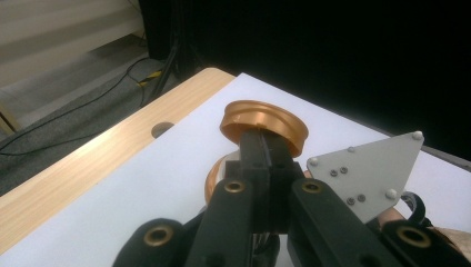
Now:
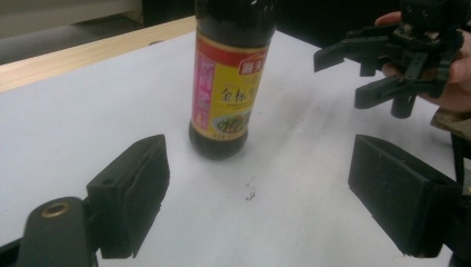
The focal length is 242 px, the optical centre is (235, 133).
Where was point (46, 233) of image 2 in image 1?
on the gripper
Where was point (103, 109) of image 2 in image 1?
[111, 252]
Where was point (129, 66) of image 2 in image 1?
[133, 179]
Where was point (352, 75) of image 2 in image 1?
hidden
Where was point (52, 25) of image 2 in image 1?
[60, 60]
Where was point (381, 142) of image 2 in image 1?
on the gripper
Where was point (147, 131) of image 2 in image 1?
out of view
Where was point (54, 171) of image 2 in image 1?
out of view
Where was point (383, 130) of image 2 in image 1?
hidden
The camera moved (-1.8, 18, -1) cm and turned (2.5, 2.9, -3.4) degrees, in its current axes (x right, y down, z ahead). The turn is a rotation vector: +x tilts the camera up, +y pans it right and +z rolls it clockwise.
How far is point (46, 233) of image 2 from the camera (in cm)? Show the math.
Same point in image 1: it moves with the camera, so can't triangulate
Depth ≈ 5.2 cm
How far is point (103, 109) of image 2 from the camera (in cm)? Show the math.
Same point in image 1: (111, 252)
Lens distortion: small
With the camera's turn undone = (111, 252) rotated by (-2.5, -2.9, 3.4) degrees = (84, 261)
Shift in y = 261 − 109 = 152 px
Pixels from centre = 261 − 133 = 128 px
Depth = (focal length × move down − pixels from centre × move ahead) / shift = (242 × 18 − 128 × (-1)) / 152 = (4356 − (-128)) / 152 = 4484 / 152 = 29.5 cm
